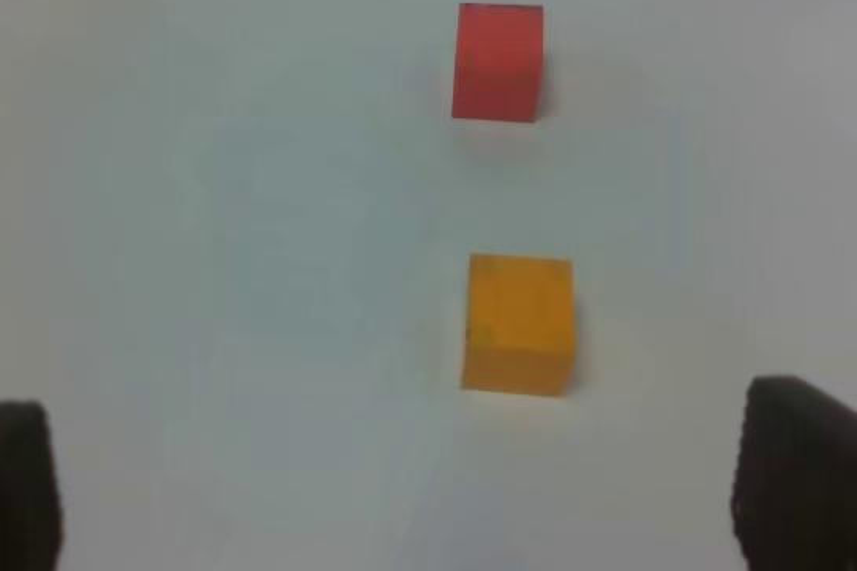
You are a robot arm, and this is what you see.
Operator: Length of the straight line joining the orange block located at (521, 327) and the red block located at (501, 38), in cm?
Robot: About 15.1 cm.
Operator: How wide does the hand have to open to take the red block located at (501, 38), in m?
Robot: About 0.038 m.
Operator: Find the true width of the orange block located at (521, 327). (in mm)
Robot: About 39 mm.
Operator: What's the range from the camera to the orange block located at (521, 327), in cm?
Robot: About 35.6 cm.
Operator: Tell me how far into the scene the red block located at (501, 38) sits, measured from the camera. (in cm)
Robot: About 44.5 cm.
